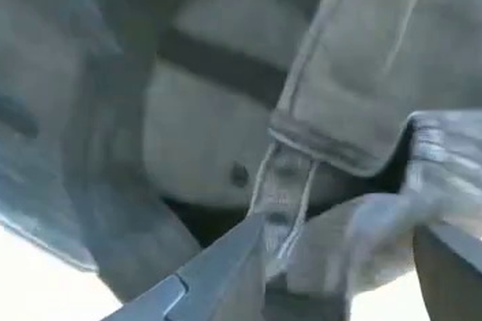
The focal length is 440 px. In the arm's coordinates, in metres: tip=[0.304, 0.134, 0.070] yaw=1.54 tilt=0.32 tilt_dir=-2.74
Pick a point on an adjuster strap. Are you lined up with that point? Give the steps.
Adjuster strap: at (281, 215)
Spot straight below the gripper: (359, 197)
Error right in the picture: about -0.022 m
Error up in the picture: about 0.002 m
Picture right, in the arm's axes = (cos(yaw), sin(yaw)) = (cos(1.54), sin(1.54)) = (0.031, 1.000)
Picture up, in the arm's axes = (-sin(yaw), cos(yaw)) = (-1.000, 0.031)
Move = error right * picture right + error up * picture up = -0.022 * (0.031, 1.000) + 0.002 * (-1.000, 0.031) = (-0.003, -0.022) m
Goal = tip + move = (0.304, 0.134) + (-0.003, -0.022) = (0.301, 0.112) m
Distance to move = sqrt((-0.003)^2 + (-0.022)^2) = 0.022 m
Lined up (within 0.02 m)? 0.022 >= 0.02, so no
